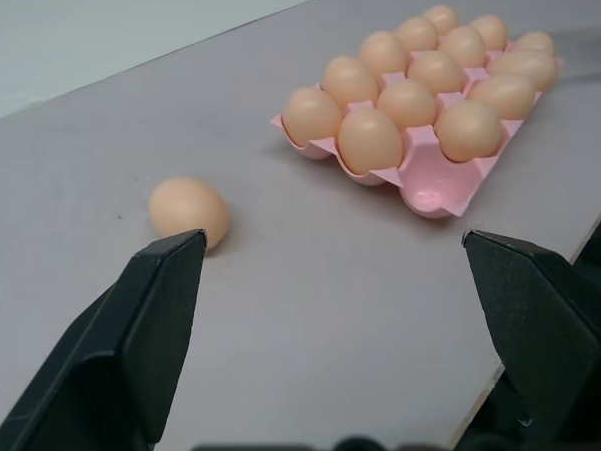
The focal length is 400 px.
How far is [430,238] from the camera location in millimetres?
222

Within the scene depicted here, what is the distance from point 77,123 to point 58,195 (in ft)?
0.249

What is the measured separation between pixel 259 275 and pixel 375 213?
3.14 inches

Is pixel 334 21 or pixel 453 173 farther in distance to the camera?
pixel 334 21

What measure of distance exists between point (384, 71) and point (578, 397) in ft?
0.869

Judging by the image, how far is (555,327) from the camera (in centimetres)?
6.8

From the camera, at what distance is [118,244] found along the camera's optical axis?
0.710ft

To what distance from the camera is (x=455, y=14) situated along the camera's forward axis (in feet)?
1.115

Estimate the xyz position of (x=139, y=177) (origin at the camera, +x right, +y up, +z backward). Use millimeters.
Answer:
(-103, 31, -251)

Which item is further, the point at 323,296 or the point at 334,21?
the point at 334,21

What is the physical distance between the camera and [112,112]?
296 millimetres

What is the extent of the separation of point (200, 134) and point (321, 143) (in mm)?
97

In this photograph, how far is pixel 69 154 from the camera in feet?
0.868

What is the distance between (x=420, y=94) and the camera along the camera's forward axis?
9.85 inches

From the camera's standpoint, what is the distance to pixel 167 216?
201 mm

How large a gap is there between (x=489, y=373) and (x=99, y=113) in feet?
1.003

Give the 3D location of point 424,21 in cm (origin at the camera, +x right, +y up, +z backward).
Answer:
(10.1, 16.7, -31.8)

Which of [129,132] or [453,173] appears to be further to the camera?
[129,132]

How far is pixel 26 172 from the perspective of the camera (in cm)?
25.2

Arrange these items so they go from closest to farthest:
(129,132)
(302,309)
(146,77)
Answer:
(302,309)
(129,132)
(146,77)

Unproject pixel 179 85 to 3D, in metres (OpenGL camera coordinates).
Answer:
(-0.101, 0.116, -0.325)

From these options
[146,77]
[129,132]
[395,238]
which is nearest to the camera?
[395,238]

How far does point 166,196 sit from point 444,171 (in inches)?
6.29
